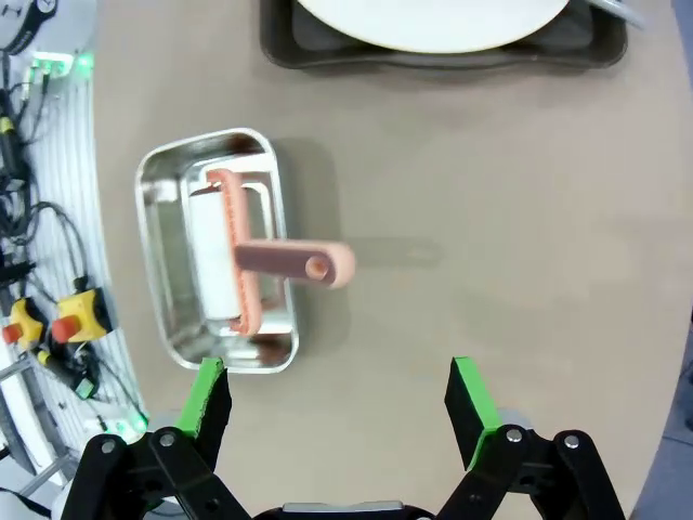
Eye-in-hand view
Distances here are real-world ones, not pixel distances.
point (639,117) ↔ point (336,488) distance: 46.0 cm
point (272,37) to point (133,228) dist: 23.2 cm
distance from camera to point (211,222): 29.1 cm
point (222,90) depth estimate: 31.4 cm
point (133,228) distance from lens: 36.3 cm
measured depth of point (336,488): 37.9 cm
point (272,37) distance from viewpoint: 27.4 cm
